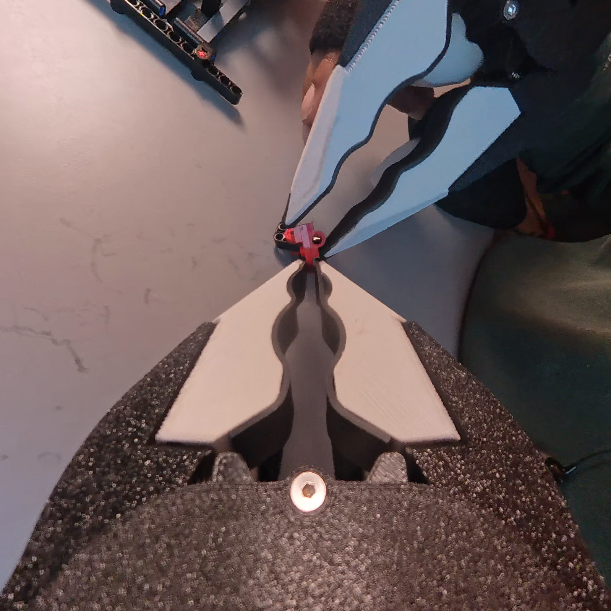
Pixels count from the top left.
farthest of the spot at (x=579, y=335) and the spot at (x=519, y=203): the spot at (x=519, y=203)
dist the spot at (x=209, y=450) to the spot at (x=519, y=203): 417 millimetres
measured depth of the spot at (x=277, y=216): 198 millimetres
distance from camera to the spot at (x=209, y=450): 64 millimetres
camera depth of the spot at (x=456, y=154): 127 millimetres
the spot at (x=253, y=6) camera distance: 224 millimetres
